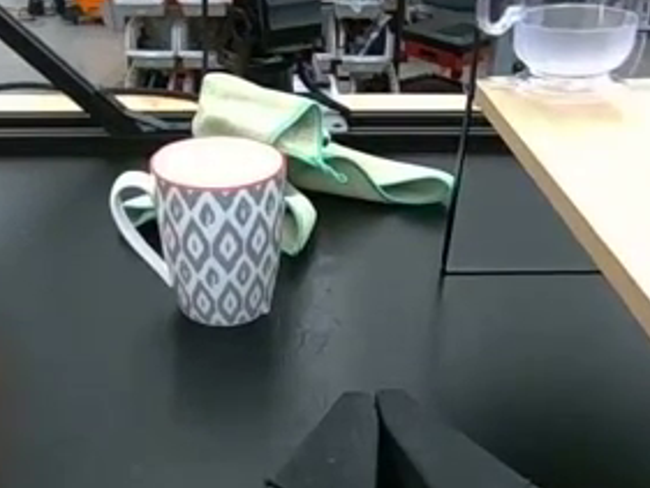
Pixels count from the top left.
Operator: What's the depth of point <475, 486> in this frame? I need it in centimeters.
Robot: Maybe 7.1 centimeters.
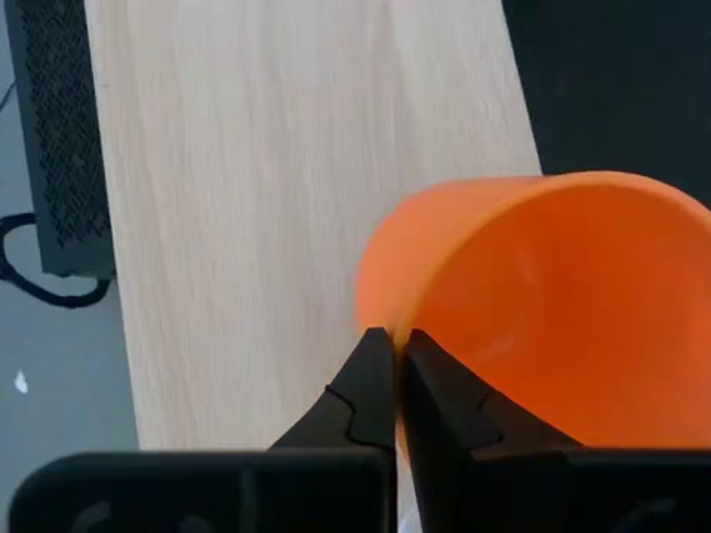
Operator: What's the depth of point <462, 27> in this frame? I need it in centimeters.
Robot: Maybe 21.9 centimeters.
